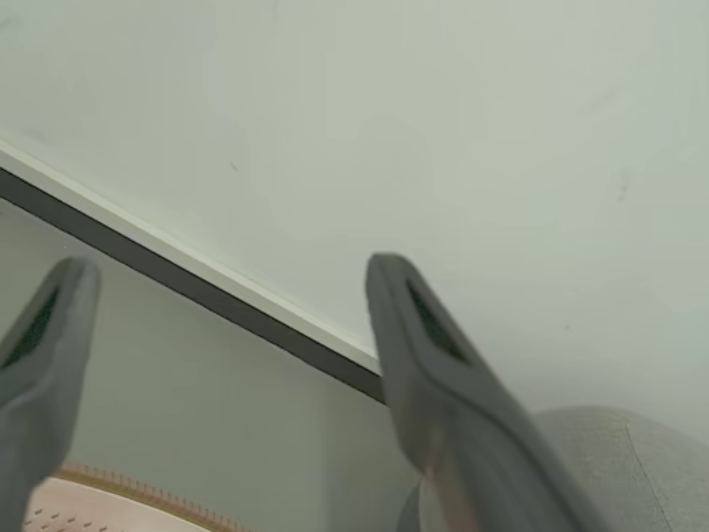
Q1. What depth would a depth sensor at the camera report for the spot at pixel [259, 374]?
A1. roughly 34 inches

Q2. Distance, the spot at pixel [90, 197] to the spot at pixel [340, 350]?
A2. roughly 15 inches

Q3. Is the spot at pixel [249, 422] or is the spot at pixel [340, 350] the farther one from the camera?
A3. the spot at pixel [340, 350]

